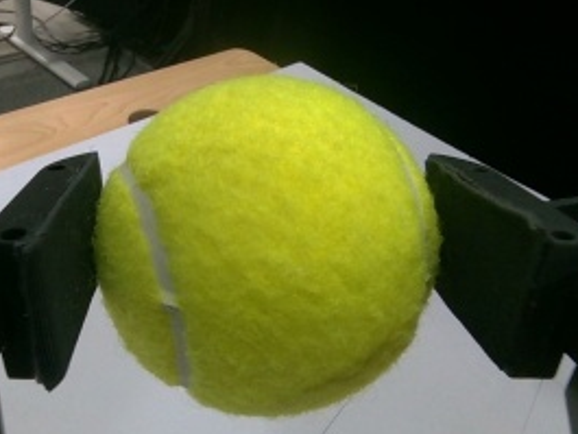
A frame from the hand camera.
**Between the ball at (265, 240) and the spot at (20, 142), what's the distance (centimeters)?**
About 43.3 centimeters apart.

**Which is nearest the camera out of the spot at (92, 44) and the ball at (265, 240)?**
I'd say the ball at (265, 240).

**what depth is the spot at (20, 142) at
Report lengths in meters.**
0.412 meters, roughly.

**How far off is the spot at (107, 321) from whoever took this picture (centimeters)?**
Its depth is about 27.7 centimeters.

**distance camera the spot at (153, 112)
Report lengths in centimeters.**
I'd say 51.0 centimeters.

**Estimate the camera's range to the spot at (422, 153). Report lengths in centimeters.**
Estimated at 55.5 centimeters.

